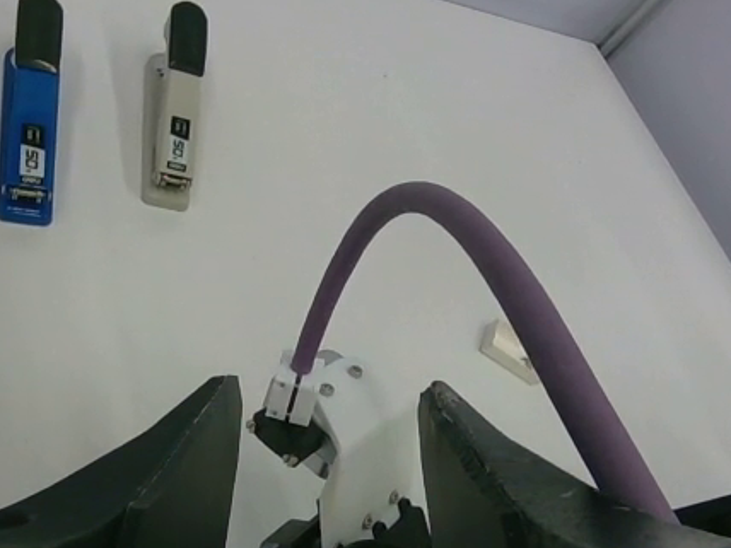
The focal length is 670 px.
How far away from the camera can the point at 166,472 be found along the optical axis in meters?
0.088

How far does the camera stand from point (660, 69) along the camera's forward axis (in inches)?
38.80

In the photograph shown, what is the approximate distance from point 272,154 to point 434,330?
0.624ft

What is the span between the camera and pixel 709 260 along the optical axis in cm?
81.1

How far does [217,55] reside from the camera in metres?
0.574

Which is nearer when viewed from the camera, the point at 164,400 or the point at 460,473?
the point at 460,473

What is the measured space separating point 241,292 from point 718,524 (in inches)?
12.67

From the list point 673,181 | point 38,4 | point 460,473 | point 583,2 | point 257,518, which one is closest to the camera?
point 460,473

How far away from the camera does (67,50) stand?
19.34 inches

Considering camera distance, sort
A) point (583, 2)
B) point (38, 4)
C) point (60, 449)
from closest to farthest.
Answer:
point (60, 449), point (38, 4), point (583, 2)

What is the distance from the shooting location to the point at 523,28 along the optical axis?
91.7cm

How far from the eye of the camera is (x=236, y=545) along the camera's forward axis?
1.158ft

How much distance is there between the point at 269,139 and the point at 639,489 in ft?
1.613

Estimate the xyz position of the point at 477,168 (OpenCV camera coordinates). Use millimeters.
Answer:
(109, -104, 674)

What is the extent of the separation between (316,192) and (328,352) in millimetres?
293

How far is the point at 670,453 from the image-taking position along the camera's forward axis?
0.580 metres

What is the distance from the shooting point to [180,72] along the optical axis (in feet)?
1.507

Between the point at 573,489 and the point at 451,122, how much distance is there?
640mm

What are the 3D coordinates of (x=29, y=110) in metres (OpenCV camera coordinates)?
(-0.198, -0.097, 0.386)

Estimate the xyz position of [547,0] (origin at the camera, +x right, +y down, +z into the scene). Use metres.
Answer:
(0.246, -0.371, 0.942)

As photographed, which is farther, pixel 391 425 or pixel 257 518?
pixel 257 518

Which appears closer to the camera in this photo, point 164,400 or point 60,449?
point 60,449

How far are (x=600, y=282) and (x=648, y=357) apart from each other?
3.32 inches
